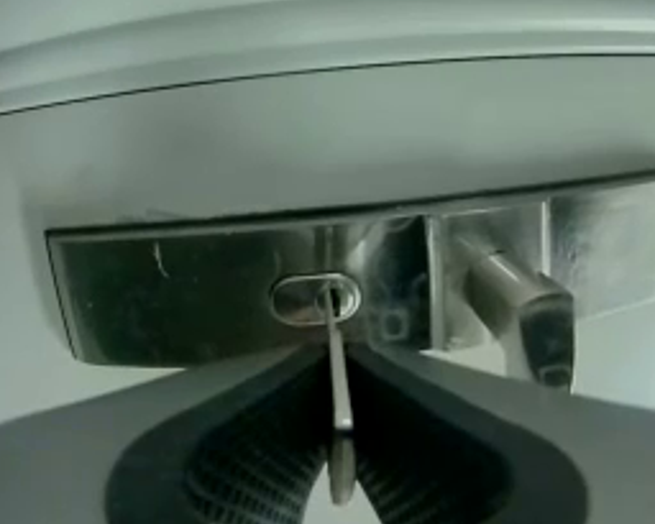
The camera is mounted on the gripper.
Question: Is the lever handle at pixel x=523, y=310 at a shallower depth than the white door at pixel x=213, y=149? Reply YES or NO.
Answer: YES.

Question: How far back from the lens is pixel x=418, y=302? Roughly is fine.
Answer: 161 millimetres.

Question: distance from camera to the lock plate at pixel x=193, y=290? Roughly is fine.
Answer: 159 millimetres.

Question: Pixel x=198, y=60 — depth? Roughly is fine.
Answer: 135 millimetres.

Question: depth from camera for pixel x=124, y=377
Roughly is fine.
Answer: 186 millimetres.

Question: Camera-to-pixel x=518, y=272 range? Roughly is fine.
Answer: 135 millimetres.

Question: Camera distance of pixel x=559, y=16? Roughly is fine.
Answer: 128 millimetres.

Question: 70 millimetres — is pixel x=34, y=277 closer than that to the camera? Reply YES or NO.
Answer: NO.

